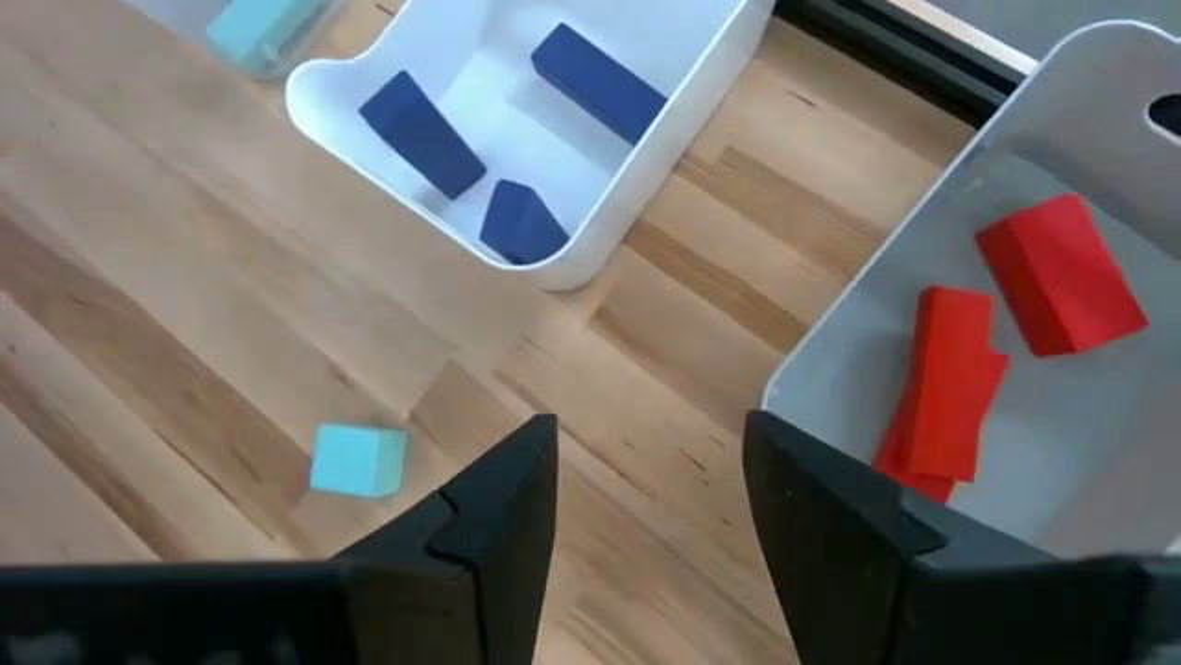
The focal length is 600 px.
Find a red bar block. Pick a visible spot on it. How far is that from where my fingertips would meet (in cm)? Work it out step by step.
Where the fingertips would meet: at (660, 437), depth ≈ 10.9 cm
Red bar block: at (1052, 265), depth ≈ 23.9 cm
Ahead = object depth - fingertip depth = 23.9 - 10.9 = 13.0 cm
Right of the fingertips ≈ 17.1 cm
Down from the fingertips ≈ -4.7 cm
Distance = √(ahead² + right² + down²) = √(13.0² + 17.1² + (-4.7)²) = 22.0 cm
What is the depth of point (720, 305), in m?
0.285
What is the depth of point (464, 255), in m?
0.304
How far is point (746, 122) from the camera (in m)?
0.296
